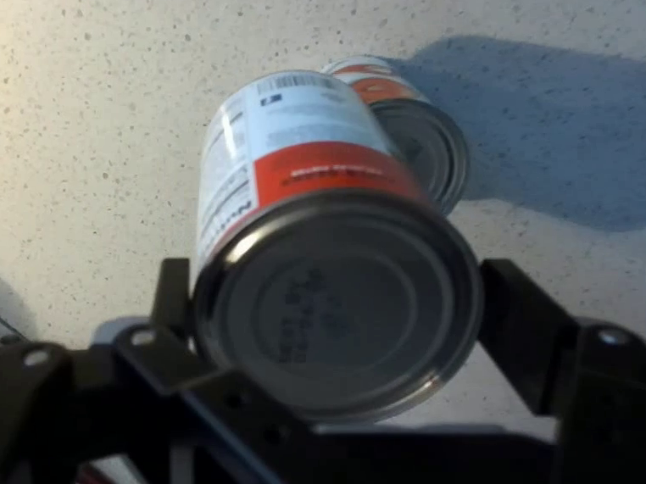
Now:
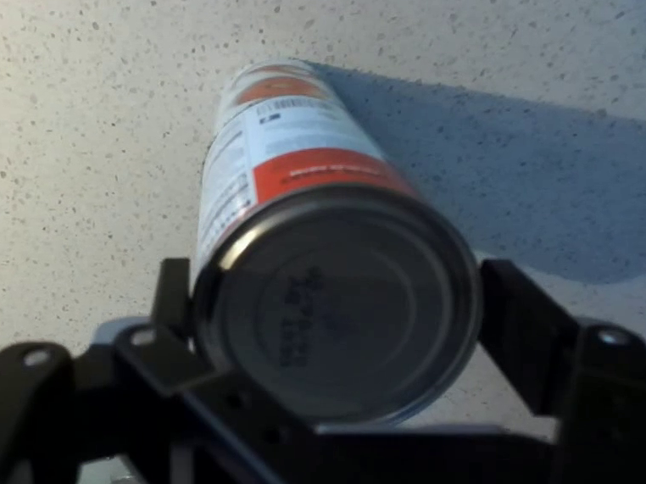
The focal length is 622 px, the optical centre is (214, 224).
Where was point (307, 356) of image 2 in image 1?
moved
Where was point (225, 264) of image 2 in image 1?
moved
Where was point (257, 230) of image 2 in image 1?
moved
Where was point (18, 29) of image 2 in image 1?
[117, 45]
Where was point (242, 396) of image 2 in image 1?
on the gripper
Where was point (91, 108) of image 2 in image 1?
[185, 111]
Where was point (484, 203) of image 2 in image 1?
[547, 175]
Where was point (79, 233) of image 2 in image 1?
[174, 224]
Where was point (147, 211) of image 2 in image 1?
hidden
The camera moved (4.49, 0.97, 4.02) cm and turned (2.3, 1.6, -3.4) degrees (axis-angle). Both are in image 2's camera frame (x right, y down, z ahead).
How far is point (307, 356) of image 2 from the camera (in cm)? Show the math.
Same point in image 1: it moved, so can't triangulate
Depth ≈ 15.8 cm
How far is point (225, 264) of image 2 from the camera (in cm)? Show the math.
Same point in image 1: it moved, so can't triangulate
Depth ≈ 14.8 cm
